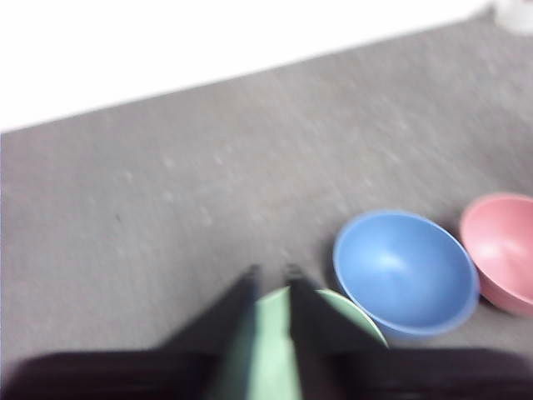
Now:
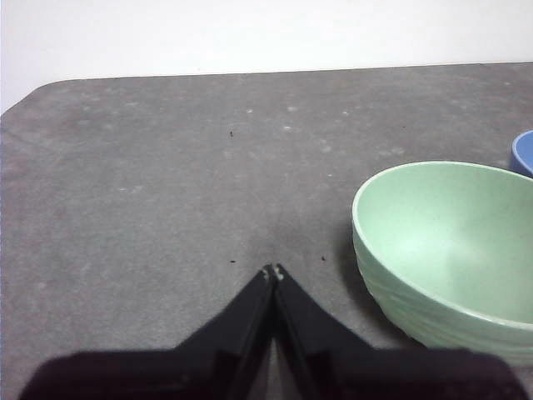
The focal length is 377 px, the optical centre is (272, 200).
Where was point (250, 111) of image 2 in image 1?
[130, 174]
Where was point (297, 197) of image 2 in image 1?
[191, 292]
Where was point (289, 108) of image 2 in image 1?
[167, 163]
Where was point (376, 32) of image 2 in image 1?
[233, 45]
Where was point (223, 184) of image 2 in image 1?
[126, 293]
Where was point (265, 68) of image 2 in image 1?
[132, 97]
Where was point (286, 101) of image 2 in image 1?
[163, 150]
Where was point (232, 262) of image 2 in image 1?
hidden
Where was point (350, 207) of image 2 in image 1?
hidden
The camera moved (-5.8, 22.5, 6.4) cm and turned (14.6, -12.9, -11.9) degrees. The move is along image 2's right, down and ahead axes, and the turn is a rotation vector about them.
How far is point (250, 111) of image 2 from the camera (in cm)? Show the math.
In image 1: (130, 174)
Lens distortion: small
With the camera's turn undone = (130, 174) rotated by (-14.6, 12.9, 11.9) degrees = (218, 250)
Shift in y = 250 - 111 = 139 px
Pixels from centre = 250 - 200 = 50 px
Depth = (focal length * move down - pixels from centre * move ahead) / shift = (377 * 22.5 - 50 * 6.4) / 139 = (8482.5 - 320) / 139 = 8162.5 / 139 = 58.7 cm
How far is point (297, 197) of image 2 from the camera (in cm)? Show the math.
In image 1: (191, 292)
Lens distortion: small
With the camera's turn undone = (191, 292) rotated by (-14.6, 12.9, 11.9) degrees = (245, 386)
Shift in y = 386 - 197 = 189 px
Pixels from centre = 386 - 200 = 186 px
Depth = (focal length * move down - pixels from centre * move ahead) / shift = (377 * 22.5 - 186 * 6.4) / 189 = (8482.5 - 1190.4) / 189 = 7292.1 / 189 = 38.6 cm
